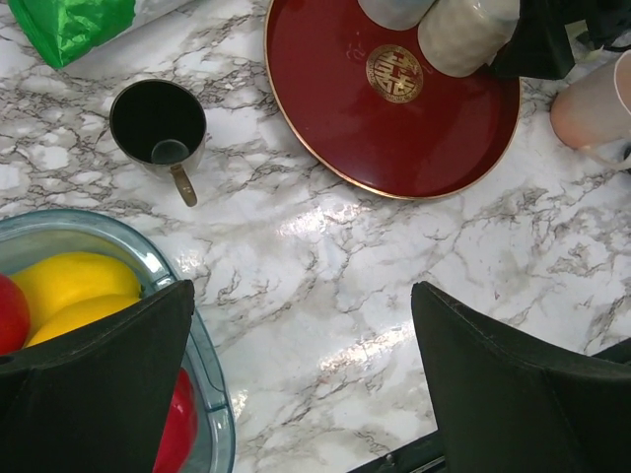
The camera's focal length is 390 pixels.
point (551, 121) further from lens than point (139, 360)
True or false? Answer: true
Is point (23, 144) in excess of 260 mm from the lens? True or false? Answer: true
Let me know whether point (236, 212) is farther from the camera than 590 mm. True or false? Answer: false
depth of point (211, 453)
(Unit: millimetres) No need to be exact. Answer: 268 mm
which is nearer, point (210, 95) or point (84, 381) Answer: point (84, 381)
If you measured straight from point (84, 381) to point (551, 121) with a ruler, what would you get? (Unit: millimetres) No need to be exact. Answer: 565 mm
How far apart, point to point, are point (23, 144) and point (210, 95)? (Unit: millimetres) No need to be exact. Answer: 169 mm
